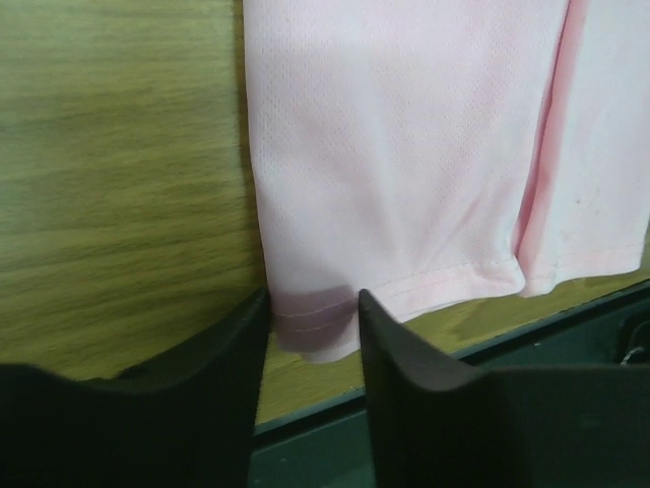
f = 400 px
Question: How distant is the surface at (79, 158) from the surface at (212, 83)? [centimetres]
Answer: 4.3 centimetres

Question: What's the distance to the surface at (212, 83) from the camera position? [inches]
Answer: 4.6 inches

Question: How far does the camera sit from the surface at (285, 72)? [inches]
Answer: 4.8 inches

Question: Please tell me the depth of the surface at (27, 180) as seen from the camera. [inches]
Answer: 4.2 inches

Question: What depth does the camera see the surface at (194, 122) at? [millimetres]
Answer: 118 millimetres

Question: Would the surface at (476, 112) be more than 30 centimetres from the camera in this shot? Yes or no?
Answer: No

